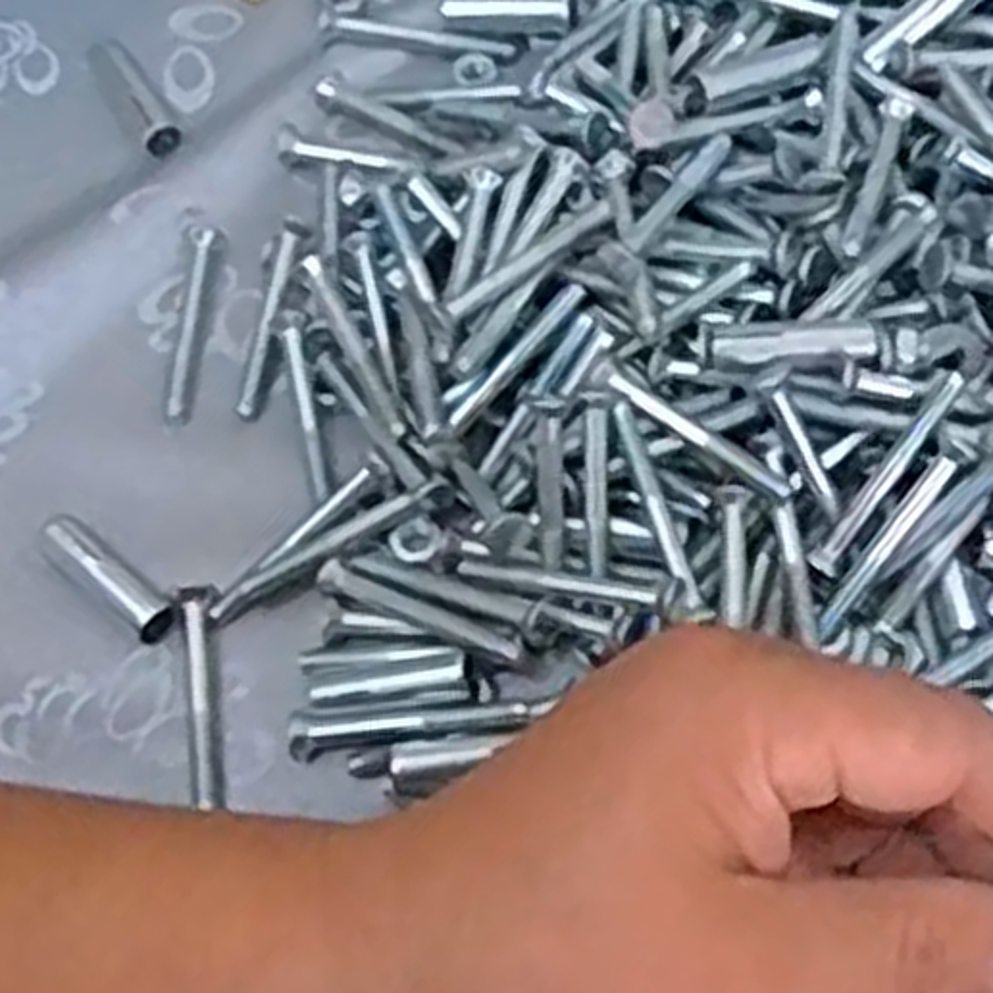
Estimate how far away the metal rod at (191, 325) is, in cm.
40.8
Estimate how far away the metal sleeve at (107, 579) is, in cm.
37.3
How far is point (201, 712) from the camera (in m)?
0.356
